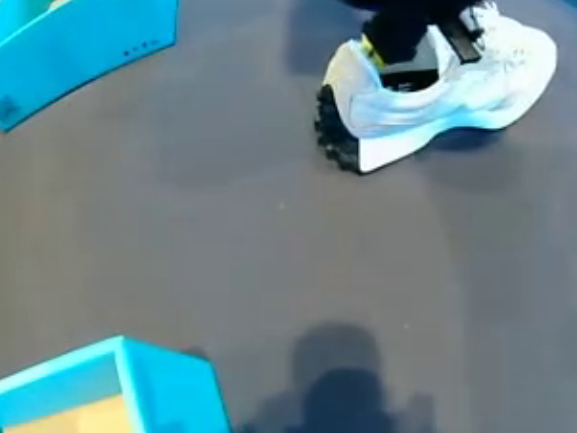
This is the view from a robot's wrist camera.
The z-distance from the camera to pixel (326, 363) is 12.4 inches.
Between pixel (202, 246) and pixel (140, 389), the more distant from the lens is pixel (202, 246).
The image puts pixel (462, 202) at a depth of 14.0 inches.
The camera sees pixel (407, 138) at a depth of 14.5 inches.
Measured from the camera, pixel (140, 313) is 14.1 inches away.
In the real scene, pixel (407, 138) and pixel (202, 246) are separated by 8.4 inches, point to point.
